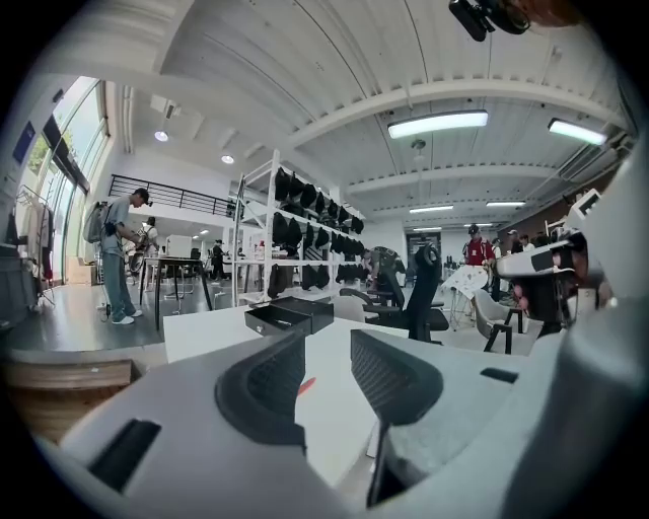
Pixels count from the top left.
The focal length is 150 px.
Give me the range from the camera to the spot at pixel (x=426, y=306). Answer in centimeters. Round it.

Roughly 86 centimeters

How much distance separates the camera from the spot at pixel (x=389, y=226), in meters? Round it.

Roughly 4.67 meters

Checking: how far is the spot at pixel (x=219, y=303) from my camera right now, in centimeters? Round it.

Roughly 234 centimeters

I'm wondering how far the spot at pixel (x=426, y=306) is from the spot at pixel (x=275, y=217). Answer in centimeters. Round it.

Roughly 125 centimeters

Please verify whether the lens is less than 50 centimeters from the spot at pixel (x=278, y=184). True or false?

False

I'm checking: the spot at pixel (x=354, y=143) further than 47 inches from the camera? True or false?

True

